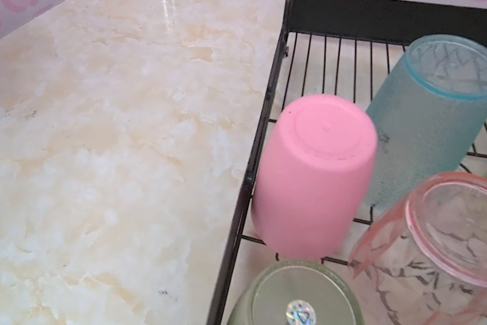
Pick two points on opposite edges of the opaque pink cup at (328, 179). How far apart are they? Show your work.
Real size ≈ 6.7 cm
Opposite edges: (260, 165), (367, 188)
Size in pixels = √((367 - 260)² + (188 - 165)²) = 109 px
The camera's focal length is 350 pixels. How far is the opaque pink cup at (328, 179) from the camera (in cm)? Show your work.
Distance = focal length · real size / size in pixels = 350 · 6.7 / 109 = 21.5 cm
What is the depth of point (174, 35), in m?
0.501
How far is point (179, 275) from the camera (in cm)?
30.3
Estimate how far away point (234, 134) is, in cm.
39.0
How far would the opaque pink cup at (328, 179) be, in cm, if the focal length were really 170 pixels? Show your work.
Distance = focal length · real size / size in pixels = 170 · 6.7 / 109 = 10.4 cm
